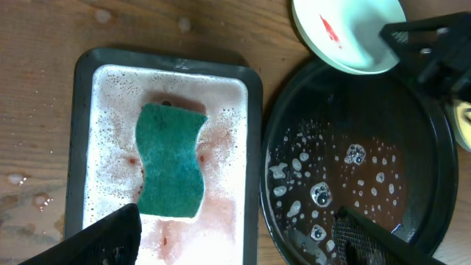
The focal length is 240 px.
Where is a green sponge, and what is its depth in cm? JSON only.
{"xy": [171, 160], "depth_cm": 25.1}
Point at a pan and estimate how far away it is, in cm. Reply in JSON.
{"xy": [81, 147], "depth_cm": 24.1}
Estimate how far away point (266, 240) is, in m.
0.310
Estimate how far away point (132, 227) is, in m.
0.089
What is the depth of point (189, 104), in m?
0.277
